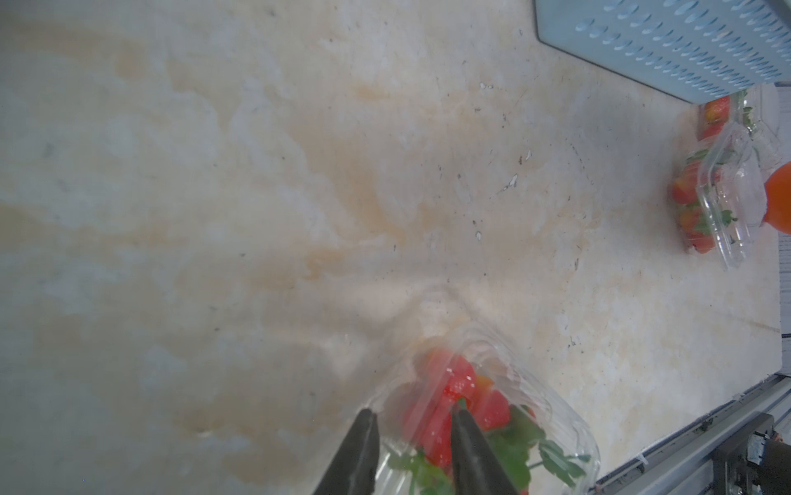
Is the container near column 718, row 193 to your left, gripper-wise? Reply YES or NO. NO.
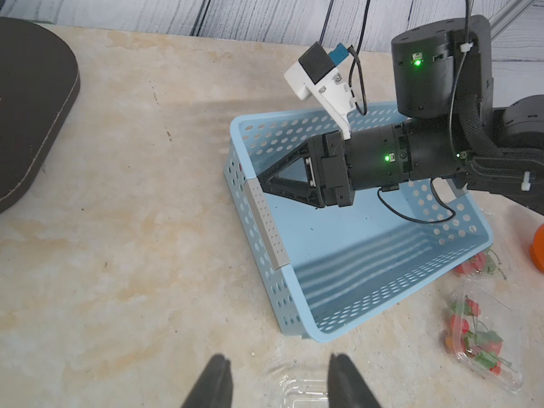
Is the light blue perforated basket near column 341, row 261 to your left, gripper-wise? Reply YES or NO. NO.
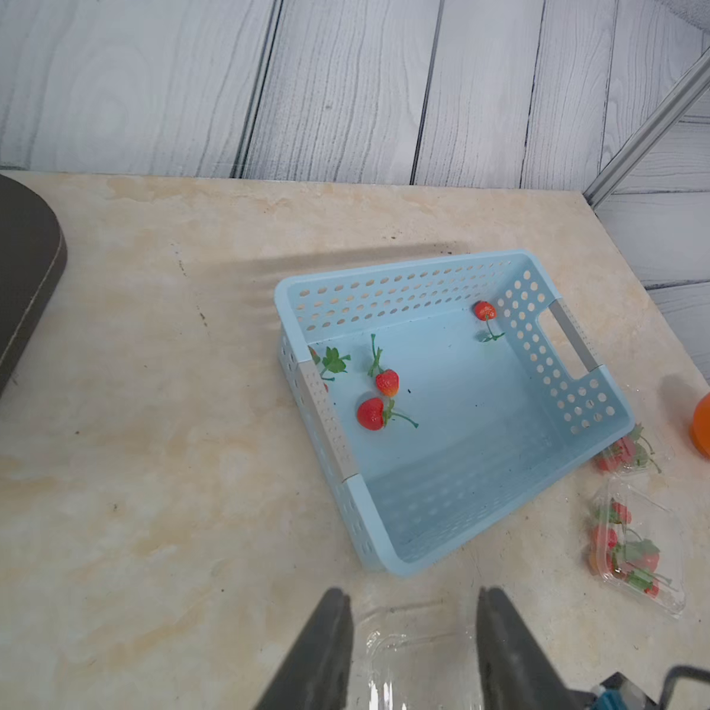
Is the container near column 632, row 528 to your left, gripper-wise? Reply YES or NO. NO.
